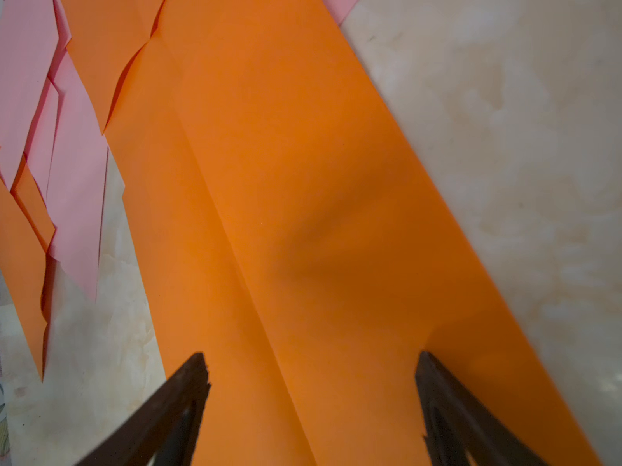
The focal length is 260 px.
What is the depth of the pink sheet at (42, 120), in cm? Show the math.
Physical size ≈ 12.9 cm
Opposite edges: (35, 181), (48, 79)
Apparent size = sqrt((48 - 35)^2 + (181 - 79)^2) = 103 px
Depth = focal length * physical size / apparent size = 260 * 12.9 / 103 = 32.6 cm
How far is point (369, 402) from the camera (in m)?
0.107
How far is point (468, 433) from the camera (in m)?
0.067
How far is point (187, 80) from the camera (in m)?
0.160
